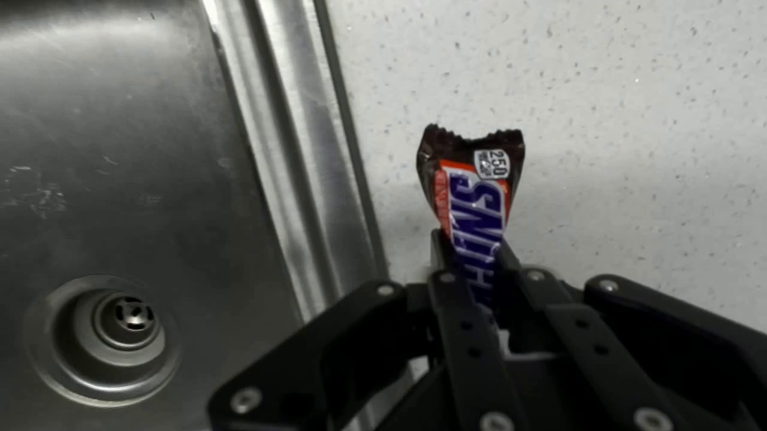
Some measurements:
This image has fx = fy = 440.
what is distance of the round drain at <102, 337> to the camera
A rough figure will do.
37 cm
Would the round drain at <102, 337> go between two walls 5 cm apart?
no
